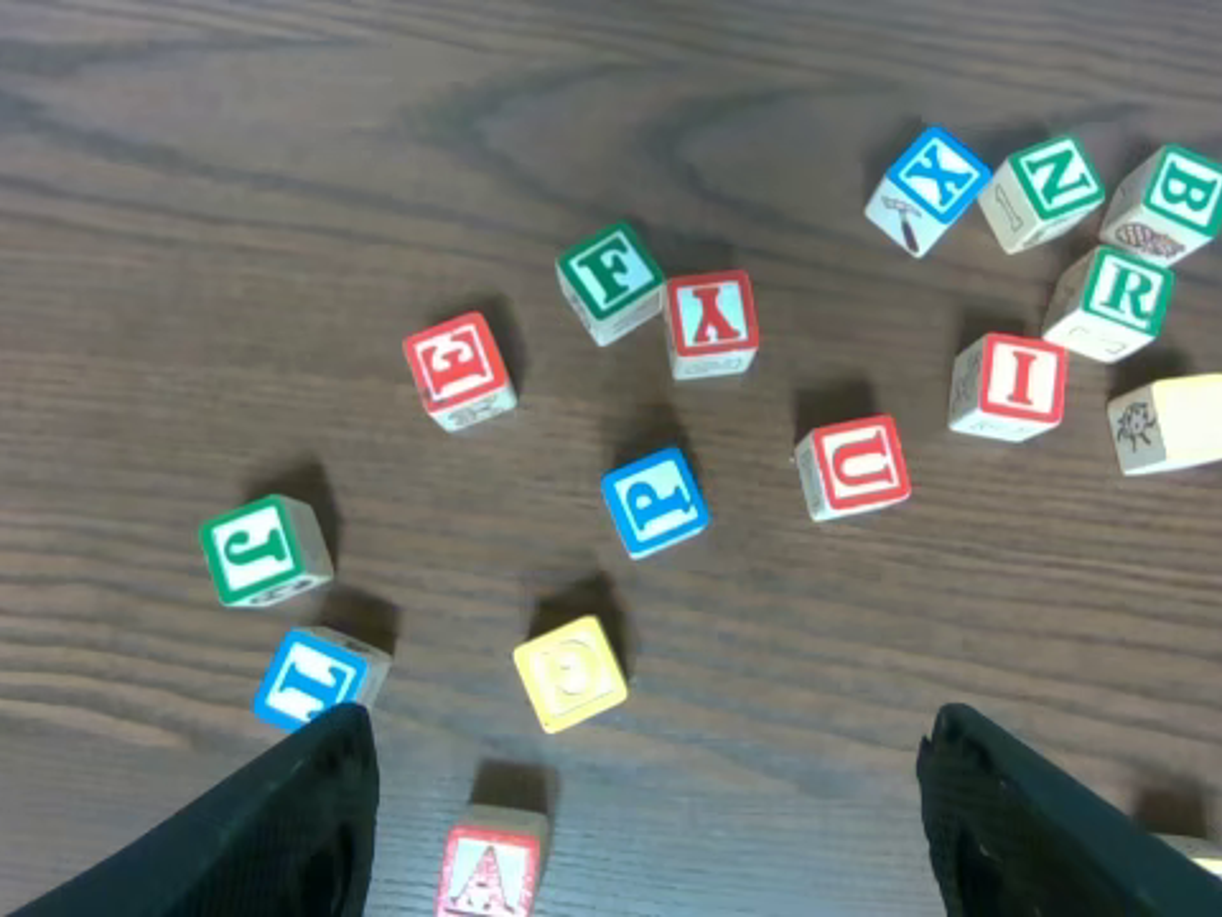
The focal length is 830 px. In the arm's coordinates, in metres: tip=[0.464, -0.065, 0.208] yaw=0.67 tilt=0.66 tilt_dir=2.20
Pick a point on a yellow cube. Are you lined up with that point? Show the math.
Yellow cube: pixel (566, 661)
Going straight down, the gripper lands at: (618, 674)
Offset right in the picture ≈ -0.018 m
Offset up in the picture ≈ 0.004 m
Picture right, in the arm's axes = (cos(yaw), sin(yaw)) = (cos(0.67), sin(0.67)) = (0.784, 0.621)
Picture up, in the arm's axes = (-sin(yaw), cos(yaw)) = (-0.621, 0.784)
Move = offset right · picture right + offset up · picture up = -0.018 · (0.784, 0.621) + 0.004 · (-0.621, 0.784) = (-0.017, -0.008) m
Target = tip + move = (0.464, -0.065) + (-0.017, -0.008) = (0.447, -0.073) m
Length of the move = √((-0.017)² + (-0.008)²) = 0.019 m
Lined up (within 0.02 m)? 0.019 < 0.02, so yes
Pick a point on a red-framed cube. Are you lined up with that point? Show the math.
Red-framed cube: pixel (451, 355)
Going straight down, the gripper lands at: (618, 674)
Offset right in the picture ≈ -0.061 m
Offset up in the picture ≈ 0.108 m
Picture right, in the arm's axes = (cos(yaw), sin(yaw)) = (cos(0.67), sin(0.67)) = (0.784, 0.621)
Picture up, in the arm's axes = (-sin(yaw), cos(yaw)) = (-0.621, 0.784)
Move = offset right · picture right + offset up · picture up = -0.061 · (0.784, 0.621) + 0.108 · (-0.621, 0.784) = (-0.115, 0.047) m
Target = tip + move = (0.464, -0.065) + (-0.115, 0.047) = (0.349, -0.018) m
Length of the move = √((-0.115)² + 0.047²) = 0.124 m
Lined up (within 0.02 m)? 0.124 ≥ 0.02, so no
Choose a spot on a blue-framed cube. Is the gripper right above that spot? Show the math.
Blue-framed cube: pixel (650, 487)
Going straight down, the gripper lands at: (618, 674)
Offset right in the picture ≈ 0.010 m
Offset up in the picture ≈ 0.062 m
Picture right, in the arm's axes = (cos(yaw), sin(yaw)) = (cos(0.67), sin(0.67)) = (0.784, 0.621)
Picture up, in the arm's axes = (-sin(yaw), cos(yaw)) = (-0.621, 0.784)
Move = offset right · picture right + offset up · picture up = 0.010 · (0.784, 0.621) + 0.062 · (-0.621, 0.784) = (-0.031, 0.055) m
Target = tip + move = (0.464, -0.065) + (-0.031, 0.055) = (0.433, -0.010) m
Length of the move = √((-0.031)² + 0.055²) = 0.063 m
Lined up (within 0.02 m)? 0.063 ≥ 0.02, so no
